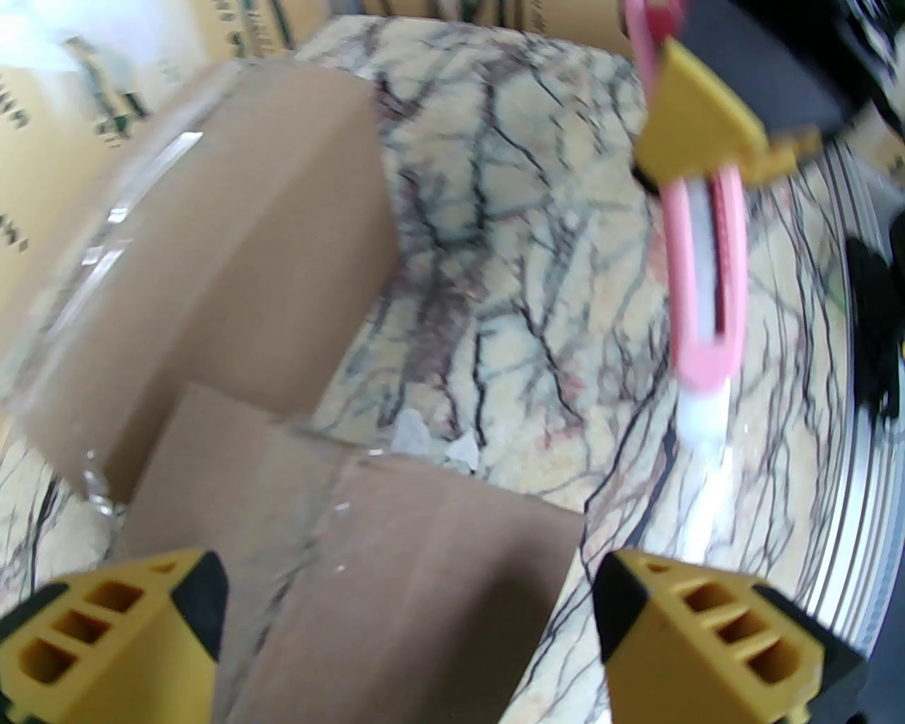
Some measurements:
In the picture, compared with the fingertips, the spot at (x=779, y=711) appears lower.
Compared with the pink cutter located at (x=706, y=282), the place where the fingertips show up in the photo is lower.
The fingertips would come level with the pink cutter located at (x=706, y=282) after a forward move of 4.8 cm.
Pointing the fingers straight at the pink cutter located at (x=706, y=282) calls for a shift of 9.4 cm right and 4.6 cm up.
